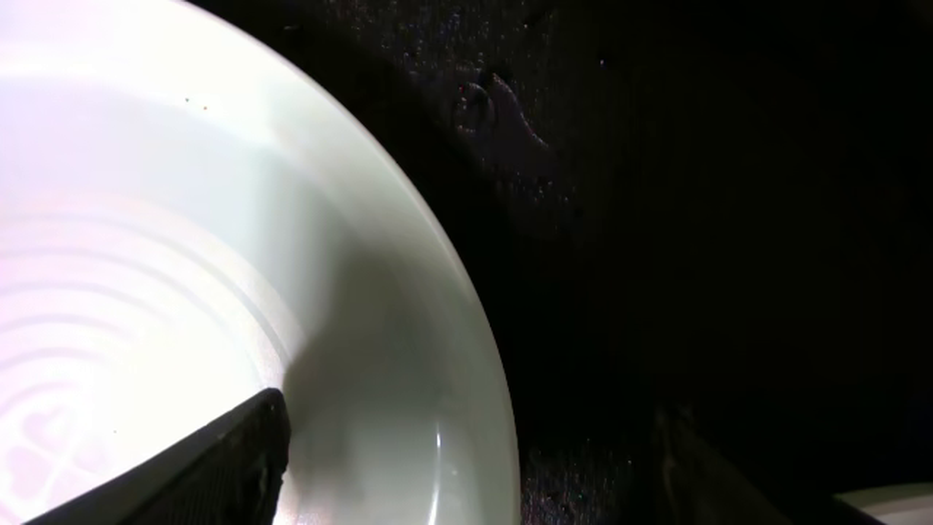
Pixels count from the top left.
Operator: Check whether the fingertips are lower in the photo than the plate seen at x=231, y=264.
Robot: Yep.
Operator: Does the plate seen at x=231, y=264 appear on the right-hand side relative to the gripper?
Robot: Nope.
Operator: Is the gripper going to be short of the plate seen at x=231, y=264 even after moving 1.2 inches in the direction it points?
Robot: Nope.
